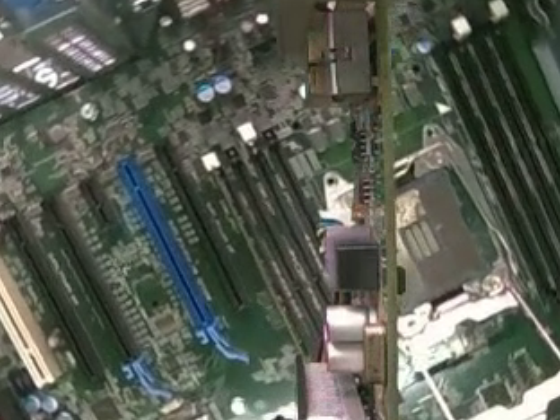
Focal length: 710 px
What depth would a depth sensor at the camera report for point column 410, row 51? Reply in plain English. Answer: The picture puts point column 410, row 51 at a depth of 13.9 inches.
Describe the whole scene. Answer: The photo looks down on a green computer circuit board covered with small components and long slots, most of them dark, with one blue and one cream. A board seen edge-on stands upright in front of it, with several connectors or parts along its side. On the right there is a metal-framed square area near more dark slots.
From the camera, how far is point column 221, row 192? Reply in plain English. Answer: The scene depth at point column 221, row 192 is 13.9 inches.
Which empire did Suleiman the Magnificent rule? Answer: The Ottoman Empire
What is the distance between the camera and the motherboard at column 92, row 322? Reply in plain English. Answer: The picture puts the motherboard at column 92, row 322 at a depth of 14.0 inches.
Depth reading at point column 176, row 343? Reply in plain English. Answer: The scene depth at point column 176, row 343 is 14.1 inches.
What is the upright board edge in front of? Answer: A green circuit board
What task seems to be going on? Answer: Possibly installing or removing a computer part
